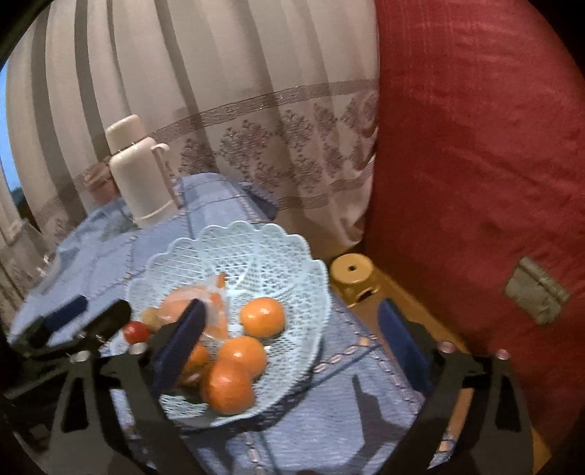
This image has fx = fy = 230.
I want to know how far the spot at pixel column 286, row 380 is from the camera.
a: 24 centimeters b: 13 centimeters
b
Where along the depth axis is the spot at pixel column 421, row 118, counting from the camera?
a: 20 centimeters b: 44 centimeters c: 64 centimeters d: 30 centimeters
c
Need the closer of the spot at pixel column 166, row 227 and the spot at pixel column 407, row 414 to the camera.
a: the spot at pixel column 166, row 227 b: the spot at pixel column 407, row 414
b
Let me know the depth of the spot at pixel column 325, row 69.
a: 29 centimeters b: 62 centimeters
b
between the spot at pixel column 432, row 325 and the spot at pixel column 218, row 377 which is further from camera
a: the spot at pixel column 218, row 377 b: the spot at pixel column 432, row 325
b
